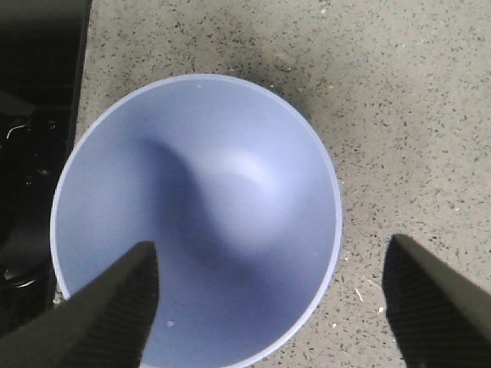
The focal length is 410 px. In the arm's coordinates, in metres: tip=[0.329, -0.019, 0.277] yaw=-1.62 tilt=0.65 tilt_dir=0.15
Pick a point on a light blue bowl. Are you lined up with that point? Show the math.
Light blue bowl: at (200, 164)
Going straight down, the gripper lands at: (307, 269)
Gap right in the image ~ -0.071 m
Gap up in the image ~ 0.070 m
Image right, in the arm's axes = (cos(yaw), sin(yaw)) = (cos(-1.62), sin(-1.62)) = (-0.049, -0.999)
Image up, in the arm's axes = (-sin(yaw), cos(yaw)) = (0.999, -0.049)
Move = gap right * image right + gap up * image up = -0.071 * (-0.049, -0.999) + 0.070 * (0.999, -0.049) = (0.073, 0.067) m
Target = tip + move = (0.329, -0.019) + (0.073, 0.067) = (0.402, 0.048) m
Length of the move = sqrt(0.073**2 + 0.067**2) = 0.099 m
Lined up (within 0.02 m)? 0.099 >= 0.02, so no
